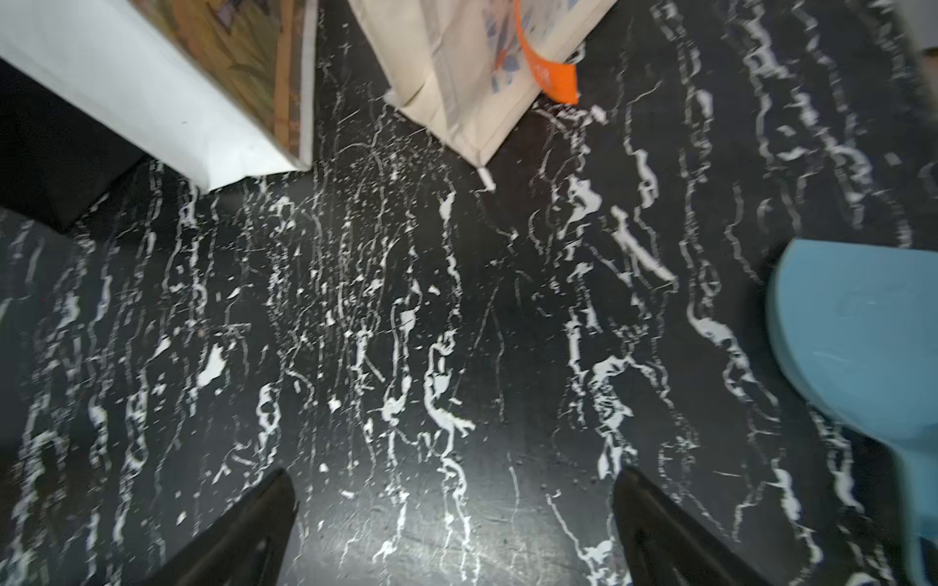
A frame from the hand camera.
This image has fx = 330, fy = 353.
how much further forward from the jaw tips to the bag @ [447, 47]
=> approx. 22.9 cm
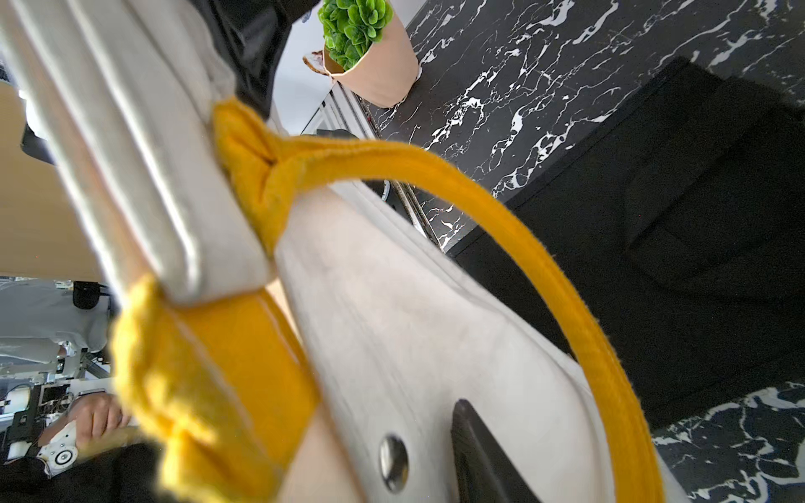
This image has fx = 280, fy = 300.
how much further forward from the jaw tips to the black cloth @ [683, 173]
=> approx. 21.4 cm
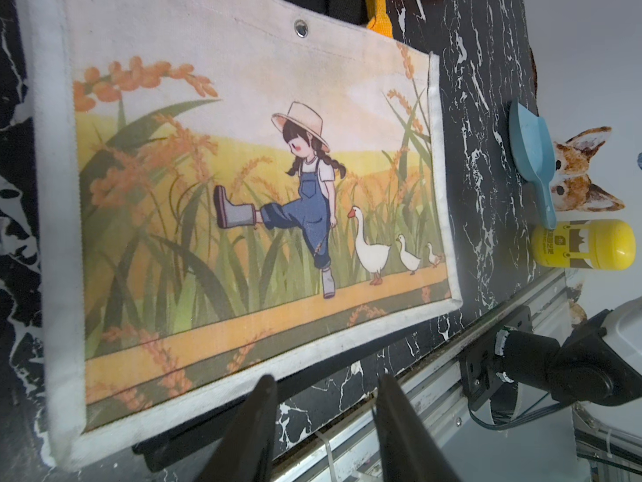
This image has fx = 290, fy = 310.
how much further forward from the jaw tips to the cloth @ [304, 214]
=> approx. 13.7 cm
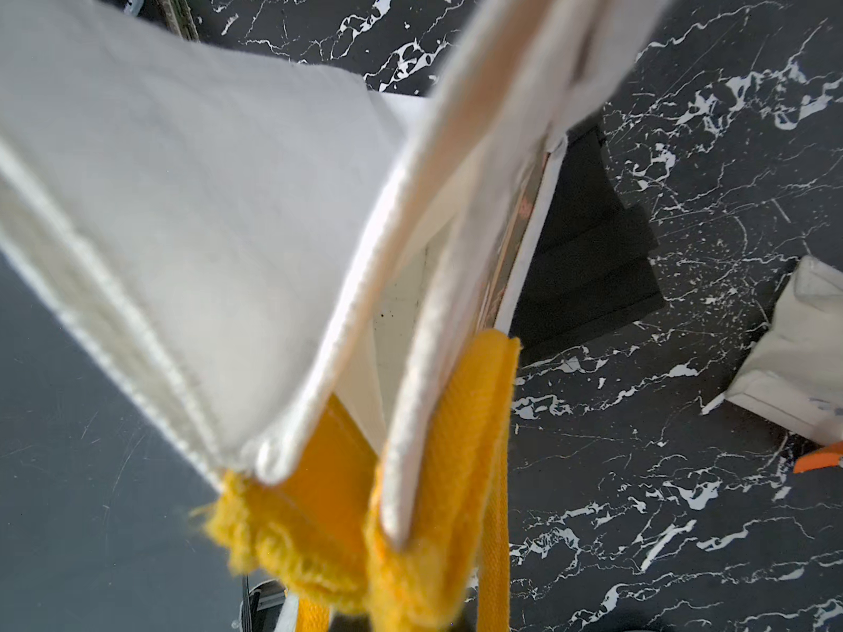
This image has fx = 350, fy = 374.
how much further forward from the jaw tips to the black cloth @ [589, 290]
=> approx. 25.0 cm
